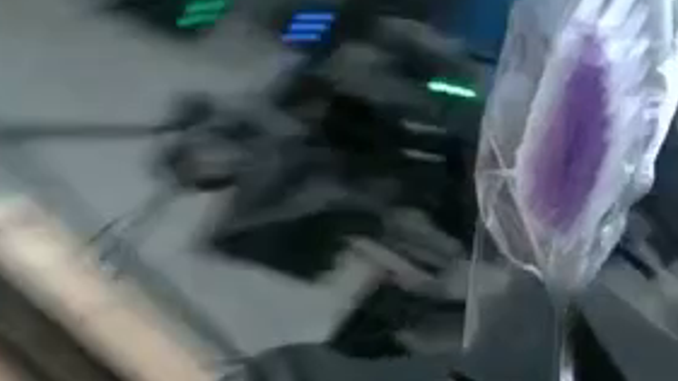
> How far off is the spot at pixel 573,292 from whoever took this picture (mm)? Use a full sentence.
The distance between the lens and the spot at pixel 573,292 is 98 mm.
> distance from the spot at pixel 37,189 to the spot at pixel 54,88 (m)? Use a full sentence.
The vector from the spot at pixel 37,189 to the spot at pixel 54,88 has a length of 0.95 m.
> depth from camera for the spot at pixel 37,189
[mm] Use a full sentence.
Seen from the camera, the spot at pixel 37,189 lies at a depth of 2867 mm.
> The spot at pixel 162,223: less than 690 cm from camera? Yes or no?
yes
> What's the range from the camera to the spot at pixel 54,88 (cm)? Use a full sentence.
The spot at pixel 54,88 lies at roughly 367 cm from the camera.
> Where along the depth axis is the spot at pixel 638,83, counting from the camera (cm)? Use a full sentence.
Relative to the camera, the spot at pixel 638,83 sits at a depth of 10 cm.
